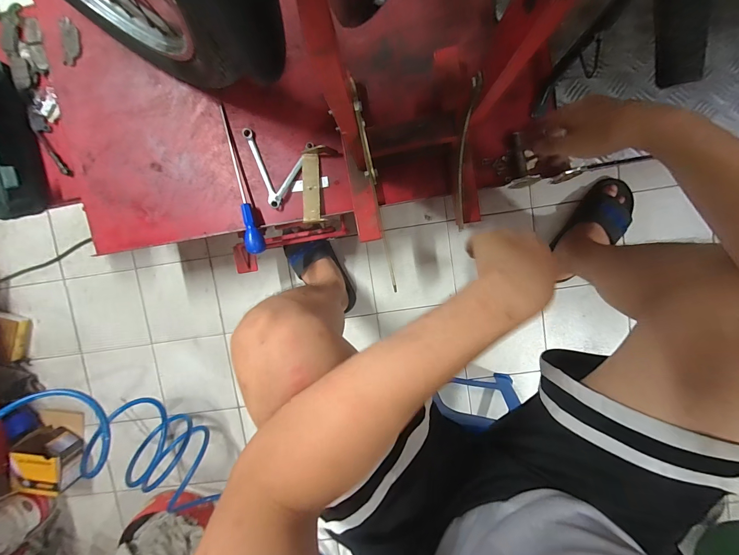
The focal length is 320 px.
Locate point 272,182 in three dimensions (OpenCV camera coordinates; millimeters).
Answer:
(-181, -177, 596)

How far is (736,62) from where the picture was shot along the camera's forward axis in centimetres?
54.0

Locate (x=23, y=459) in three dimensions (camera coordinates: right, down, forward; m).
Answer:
(-0.823, 0.433, 0.757)

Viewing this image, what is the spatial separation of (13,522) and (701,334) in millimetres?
1316

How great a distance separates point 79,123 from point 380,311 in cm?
69.7

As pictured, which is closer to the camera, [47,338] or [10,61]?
[10,61]

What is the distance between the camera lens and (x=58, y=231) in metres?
0.783

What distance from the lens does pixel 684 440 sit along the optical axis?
300 mm

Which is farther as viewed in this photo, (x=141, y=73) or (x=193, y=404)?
(x=193, y=404)

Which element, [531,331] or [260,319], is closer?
[260,319]

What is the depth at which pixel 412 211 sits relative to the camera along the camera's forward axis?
2.550 ft

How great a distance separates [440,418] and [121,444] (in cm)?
86.7

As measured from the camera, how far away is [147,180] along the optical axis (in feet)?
1.955

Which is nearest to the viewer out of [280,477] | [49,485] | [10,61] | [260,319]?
[280,477]

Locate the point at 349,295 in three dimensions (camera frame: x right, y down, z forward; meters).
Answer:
(-0.049, 0.044, 0.771)

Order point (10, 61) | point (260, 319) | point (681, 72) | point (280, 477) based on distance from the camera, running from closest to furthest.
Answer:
1. point (280, 477)
2. point (260, 319)
3. point (681, 72)
4. point (10, 61)

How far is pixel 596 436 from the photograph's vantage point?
0.365 meters

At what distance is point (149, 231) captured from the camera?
0.604m

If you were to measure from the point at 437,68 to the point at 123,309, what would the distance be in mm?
907

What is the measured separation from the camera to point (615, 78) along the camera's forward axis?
54.7 cm

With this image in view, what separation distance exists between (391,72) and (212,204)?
1.337ft

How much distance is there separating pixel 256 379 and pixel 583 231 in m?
0.718

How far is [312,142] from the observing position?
0.581 meters
